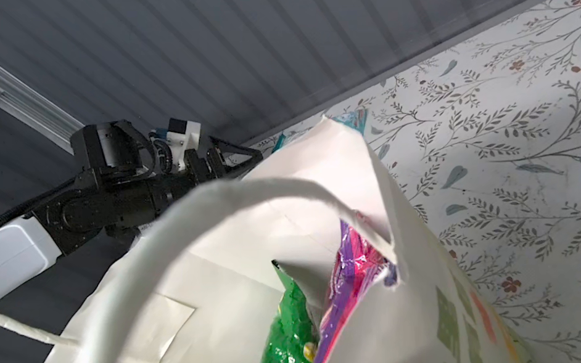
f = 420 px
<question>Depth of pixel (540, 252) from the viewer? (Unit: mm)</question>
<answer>That's 324 mm.</answer>
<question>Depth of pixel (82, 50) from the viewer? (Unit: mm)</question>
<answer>That's 768 mm.</answer>
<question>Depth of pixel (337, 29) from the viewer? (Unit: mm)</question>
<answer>That's 625 mm.</answer>
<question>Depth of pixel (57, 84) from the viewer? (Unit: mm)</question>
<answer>That's 850 mm.</answer>
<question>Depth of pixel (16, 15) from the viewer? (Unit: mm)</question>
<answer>That's 743 mm.</answer>
